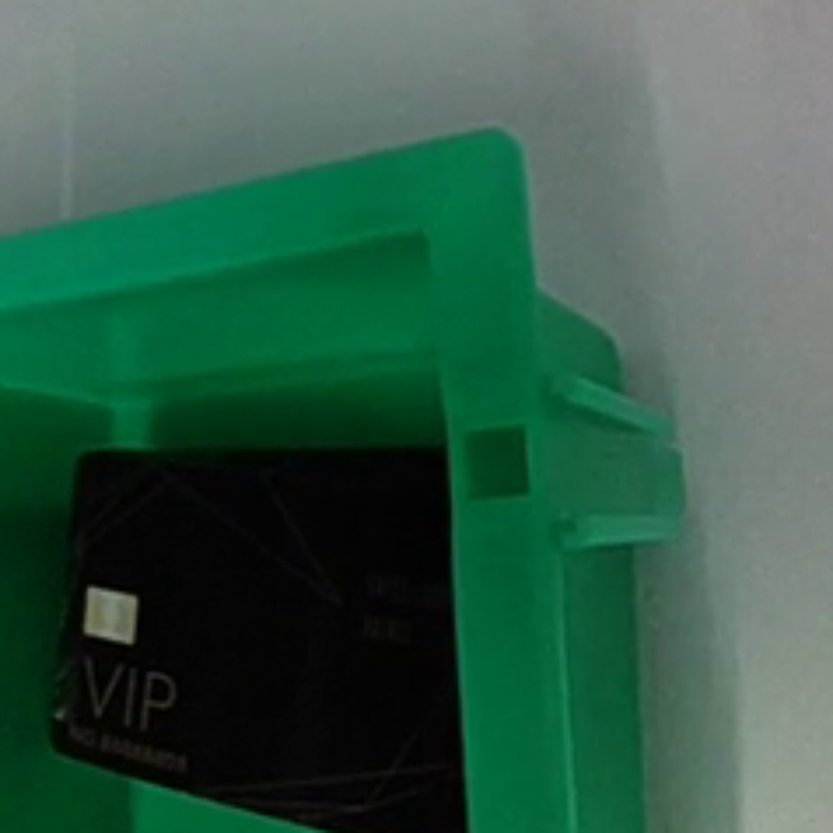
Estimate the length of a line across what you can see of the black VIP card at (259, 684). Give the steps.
Physical span: about 5.8 cm
Edge pixels: (256, 448), (262, 815)
Span in the image = sqrt((262 - 256)^2 + (815 - 448)^2) = 367 px
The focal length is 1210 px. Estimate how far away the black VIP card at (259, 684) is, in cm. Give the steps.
Depth = focal length * physical span / span in the image = 1210 * 5.8 / 367 = 19.1 cm
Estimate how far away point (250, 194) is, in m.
0.14
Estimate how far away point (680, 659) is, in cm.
18.2
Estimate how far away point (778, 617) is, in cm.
17.6
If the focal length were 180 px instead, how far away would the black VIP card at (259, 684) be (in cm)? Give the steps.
Depth = focal length * physical span / span in the image = 180 * 5.8 / 367 = 2.8 cm
